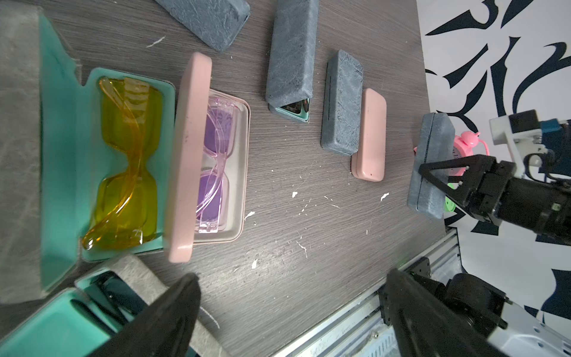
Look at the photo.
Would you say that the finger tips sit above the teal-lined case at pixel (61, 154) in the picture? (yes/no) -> no
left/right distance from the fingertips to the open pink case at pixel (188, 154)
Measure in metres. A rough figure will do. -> 0.08 meters left
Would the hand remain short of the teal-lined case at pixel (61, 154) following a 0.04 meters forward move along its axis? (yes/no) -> yes
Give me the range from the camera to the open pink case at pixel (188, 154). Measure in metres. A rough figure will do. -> about 0.16 meters
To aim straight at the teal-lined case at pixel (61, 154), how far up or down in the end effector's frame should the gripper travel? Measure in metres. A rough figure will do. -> 0.03 meters up
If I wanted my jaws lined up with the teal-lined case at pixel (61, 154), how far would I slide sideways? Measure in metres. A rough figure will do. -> 0.18 meters left
